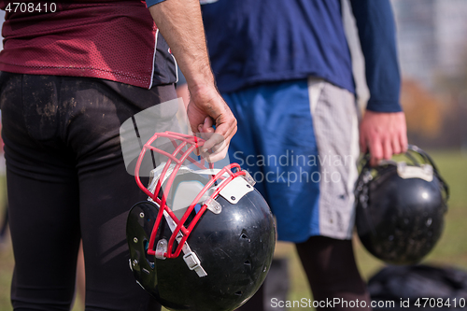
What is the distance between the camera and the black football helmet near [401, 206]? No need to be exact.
63 in
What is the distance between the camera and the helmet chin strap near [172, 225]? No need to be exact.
45 in
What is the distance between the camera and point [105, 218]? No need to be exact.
47 in
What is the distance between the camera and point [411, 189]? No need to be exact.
64 in
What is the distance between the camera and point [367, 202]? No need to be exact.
64 in
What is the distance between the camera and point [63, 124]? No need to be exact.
47 in
